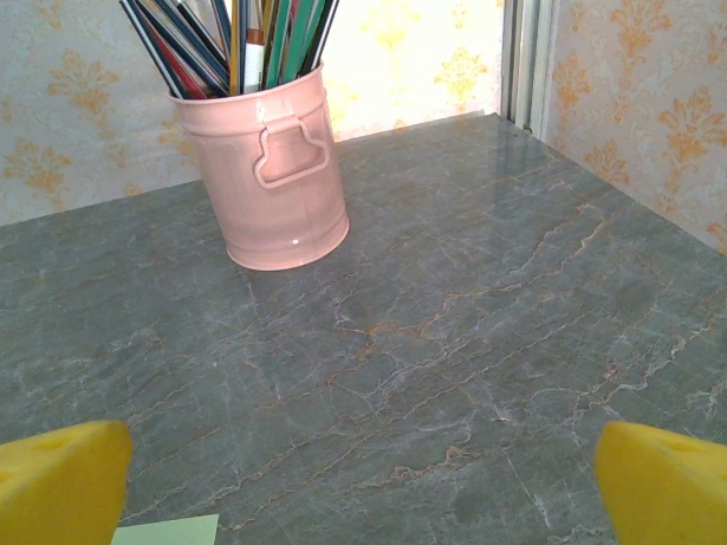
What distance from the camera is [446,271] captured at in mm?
288

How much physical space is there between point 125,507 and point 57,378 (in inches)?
4.12

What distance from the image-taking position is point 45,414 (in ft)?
0.776

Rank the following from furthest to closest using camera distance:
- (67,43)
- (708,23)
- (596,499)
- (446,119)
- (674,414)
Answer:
(446,119) → (67,43) → (708,23) → (674,414) → (596,499)

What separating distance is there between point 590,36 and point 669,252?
0.224 m

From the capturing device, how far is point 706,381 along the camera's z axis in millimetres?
202

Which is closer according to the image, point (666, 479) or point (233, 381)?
point (666, 479)

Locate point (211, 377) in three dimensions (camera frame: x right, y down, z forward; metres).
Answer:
(-0.080, 0.055, 0.243)

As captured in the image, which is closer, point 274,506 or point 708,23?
point 274,506

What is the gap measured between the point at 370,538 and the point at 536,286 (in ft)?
0.538

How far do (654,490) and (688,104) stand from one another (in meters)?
0.347

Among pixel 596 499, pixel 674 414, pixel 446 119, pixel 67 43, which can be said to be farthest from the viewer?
pixel 446 119

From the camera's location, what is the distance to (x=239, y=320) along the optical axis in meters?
0.276

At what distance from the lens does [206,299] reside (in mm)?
296

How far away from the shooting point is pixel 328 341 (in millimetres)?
252

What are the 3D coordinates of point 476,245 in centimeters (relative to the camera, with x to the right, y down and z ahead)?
(7.5, -1.8, 30.6)

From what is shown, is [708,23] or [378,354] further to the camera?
[708,23]

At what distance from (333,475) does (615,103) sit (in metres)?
0.376

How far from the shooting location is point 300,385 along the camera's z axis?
230 mm

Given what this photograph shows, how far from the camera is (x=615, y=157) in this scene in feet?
1.329

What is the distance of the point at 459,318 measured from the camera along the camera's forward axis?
254 millimetres

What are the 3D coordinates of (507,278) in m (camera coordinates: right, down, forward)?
(0.086, 0.003, 0.275)

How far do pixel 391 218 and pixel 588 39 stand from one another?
242 millimetres
